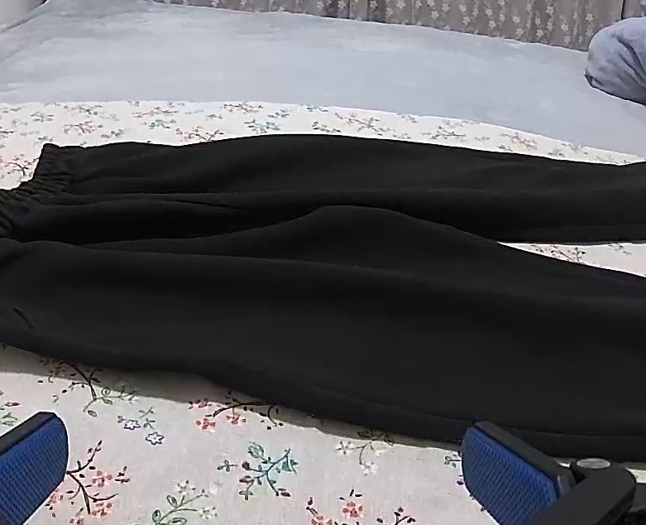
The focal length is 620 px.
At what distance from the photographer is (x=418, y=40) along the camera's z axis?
4.227ft

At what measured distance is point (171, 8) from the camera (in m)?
1.427

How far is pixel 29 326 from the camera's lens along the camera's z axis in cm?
35.8

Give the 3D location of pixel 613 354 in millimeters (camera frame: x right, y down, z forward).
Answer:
(206, 62, 400)

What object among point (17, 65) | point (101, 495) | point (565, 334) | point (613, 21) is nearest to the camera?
point (101, 495)

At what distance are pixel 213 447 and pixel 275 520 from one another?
57mm

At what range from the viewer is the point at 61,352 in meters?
0.348

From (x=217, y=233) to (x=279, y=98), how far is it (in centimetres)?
41.1

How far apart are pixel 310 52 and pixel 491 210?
2.241ft

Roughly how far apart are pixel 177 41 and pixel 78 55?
19.4 cm

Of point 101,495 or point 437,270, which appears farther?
point 437,270

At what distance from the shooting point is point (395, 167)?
60.5 cm

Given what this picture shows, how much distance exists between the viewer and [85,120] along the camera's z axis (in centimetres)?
70.7

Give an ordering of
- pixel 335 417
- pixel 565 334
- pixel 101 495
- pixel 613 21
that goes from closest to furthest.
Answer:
1. pixel 101 495
2. pixel 335 417
3. pixel 565 334
4. pixel 613 21

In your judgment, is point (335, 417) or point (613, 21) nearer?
point (335, 417)

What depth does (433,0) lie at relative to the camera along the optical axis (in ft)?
7.468

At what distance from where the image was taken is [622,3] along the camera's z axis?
2.180 meters

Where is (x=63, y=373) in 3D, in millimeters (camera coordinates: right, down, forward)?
(-158, 67, 351)

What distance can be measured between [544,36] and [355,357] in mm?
2333

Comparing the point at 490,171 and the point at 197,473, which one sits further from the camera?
the point at 490,171

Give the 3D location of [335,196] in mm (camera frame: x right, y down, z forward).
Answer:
(10, -53, 500)

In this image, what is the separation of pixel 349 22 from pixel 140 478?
4.348ft

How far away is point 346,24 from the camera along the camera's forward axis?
54.61 inches
